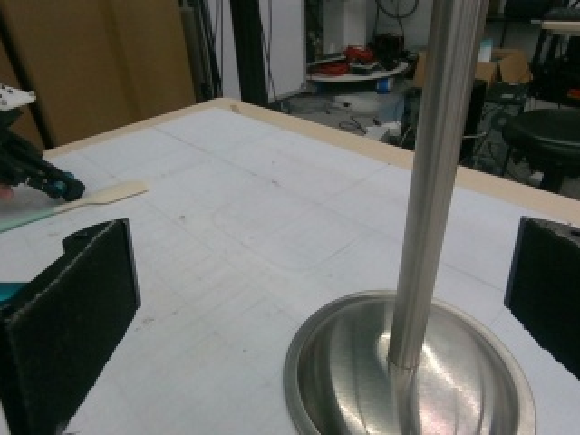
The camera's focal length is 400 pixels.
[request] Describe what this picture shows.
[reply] A gripper's two black fingers are on either side of a shiny metal pole with a round base on a white-topped table, with a spatula to the left and a cluttered room behind.
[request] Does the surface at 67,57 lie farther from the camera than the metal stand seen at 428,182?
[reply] yes
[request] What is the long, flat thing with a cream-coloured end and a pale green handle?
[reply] It looks like a spatula.
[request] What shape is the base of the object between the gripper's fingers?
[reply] The base is round, like a shallow dish.
